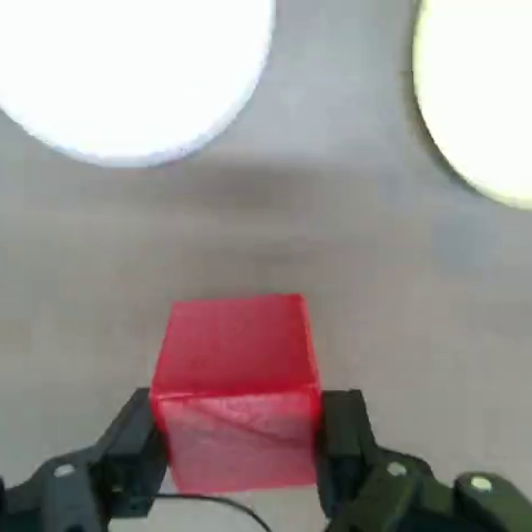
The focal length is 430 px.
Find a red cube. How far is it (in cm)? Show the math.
Location: (251, 416)
Edge pixels: (152, 400), (319, 388)
Span in the image = sqrt((319 - 152)^2 + (400 - 388)^2) = 167 px
Real span: about 4.5 cm
Depth = focal length * real span / span in the image = 430 * 4.5 / 167 = 11.6 cm
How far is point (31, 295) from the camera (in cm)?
31.5
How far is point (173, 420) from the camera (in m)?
0.116
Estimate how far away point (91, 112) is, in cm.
27.0
